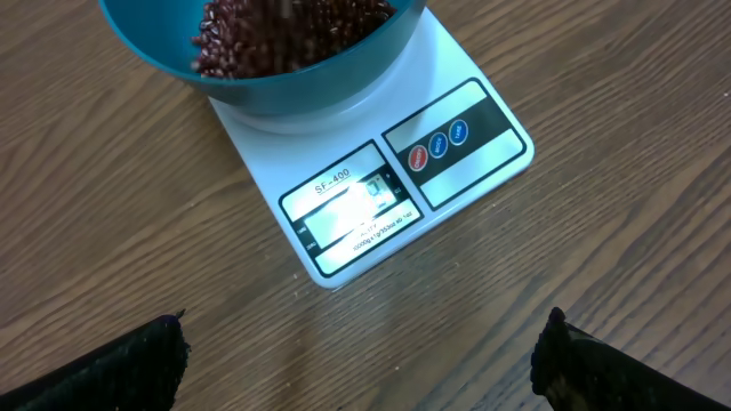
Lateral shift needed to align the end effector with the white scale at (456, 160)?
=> 2.1 inches to the right
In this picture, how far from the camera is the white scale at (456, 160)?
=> 8.5 inches
